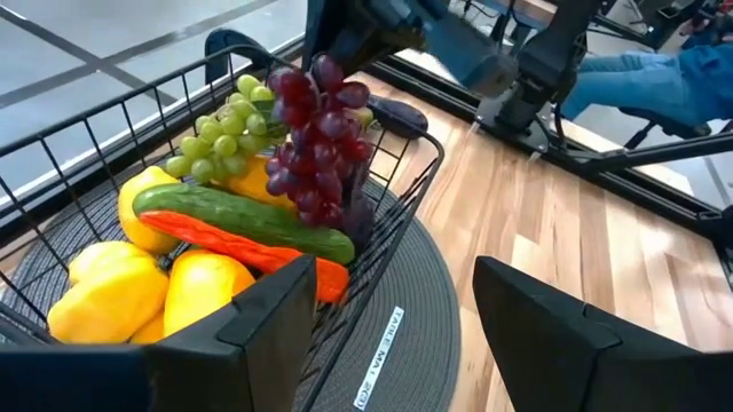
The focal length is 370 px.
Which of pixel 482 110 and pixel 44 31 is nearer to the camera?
pixel 482 110

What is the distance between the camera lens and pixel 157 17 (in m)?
2.195

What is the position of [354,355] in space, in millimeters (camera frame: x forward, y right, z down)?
(310, -12, 122)

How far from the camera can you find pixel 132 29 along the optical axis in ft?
6.706

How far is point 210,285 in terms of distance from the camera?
0.222 m

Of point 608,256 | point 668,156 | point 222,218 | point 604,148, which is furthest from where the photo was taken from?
point 604,148

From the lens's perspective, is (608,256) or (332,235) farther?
(608,256)

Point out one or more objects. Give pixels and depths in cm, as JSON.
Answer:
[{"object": "purple grapes", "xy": [318, 136], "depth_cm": 25.8}]

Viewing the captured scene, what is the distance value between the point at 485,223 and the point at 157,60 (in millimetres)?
2082

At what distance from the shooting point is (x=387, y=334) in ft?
1.085

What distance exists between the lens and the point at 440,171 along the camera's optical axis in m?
0.515

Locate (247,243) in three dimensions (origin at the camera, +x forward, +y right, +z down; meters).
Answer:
(0.260, -0.085, 0.024)

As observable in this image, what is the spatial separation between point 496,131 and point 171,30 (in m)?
2.249

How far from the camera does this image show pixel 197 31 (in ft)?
7.255

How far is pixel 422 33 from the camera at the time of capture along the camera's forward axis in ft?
0.750

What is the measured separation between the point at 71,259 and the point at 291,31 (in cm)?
256.9

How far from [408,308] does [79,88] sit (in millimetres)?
1947

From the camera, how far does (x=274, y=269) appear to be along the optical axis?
26.4cm
